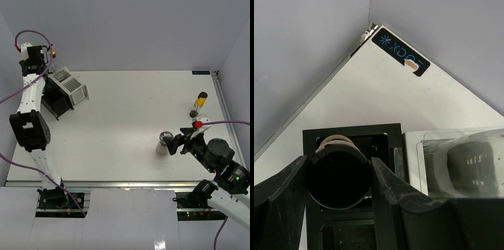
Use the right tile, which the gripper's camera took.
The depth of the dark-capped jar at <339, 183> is 13.6 centimeters.
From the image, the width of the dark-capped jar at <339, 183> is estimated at 4.1 centimeters.
